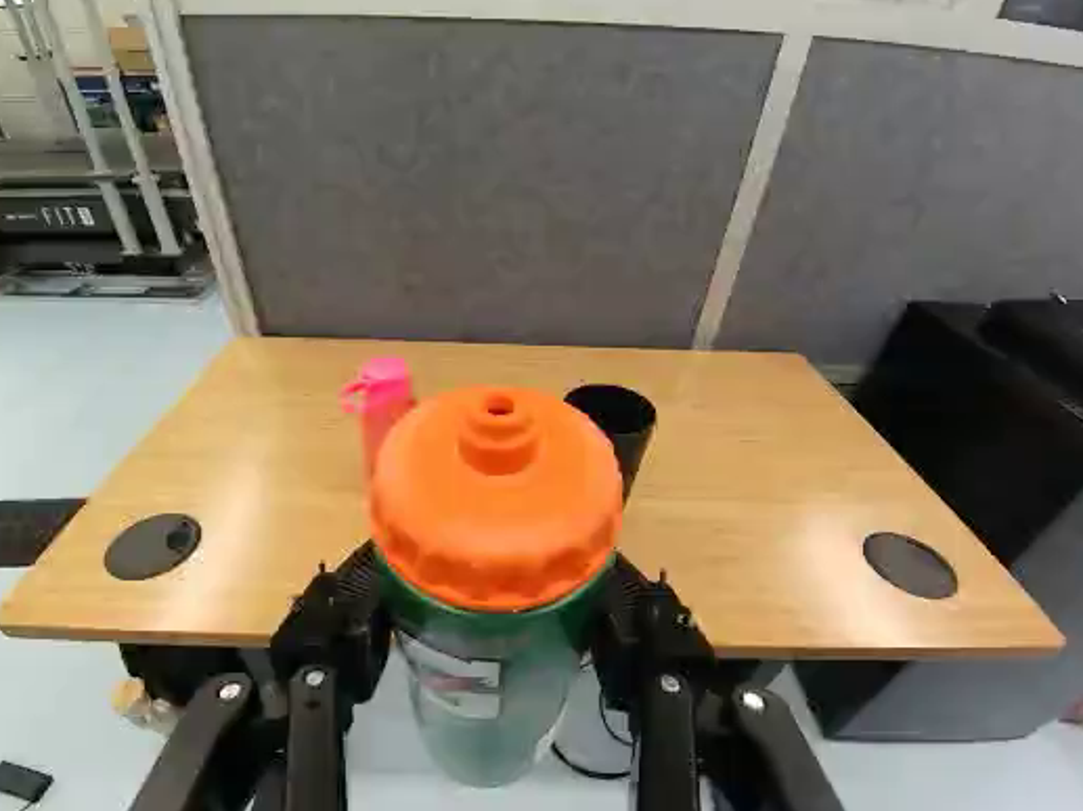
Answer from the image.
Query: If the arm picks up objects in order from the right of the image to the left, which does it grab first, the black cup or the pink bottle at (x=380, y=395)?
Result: the black cup
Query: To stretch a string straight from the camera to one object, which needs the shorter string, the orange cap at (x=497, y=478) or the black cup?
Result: the orange cap
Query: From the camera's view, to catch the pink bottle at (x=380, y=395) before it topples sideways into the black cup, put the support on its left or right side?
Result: right
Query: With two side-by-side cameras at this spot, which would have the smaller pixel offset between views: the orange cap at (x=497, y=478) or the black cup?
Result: the black cup
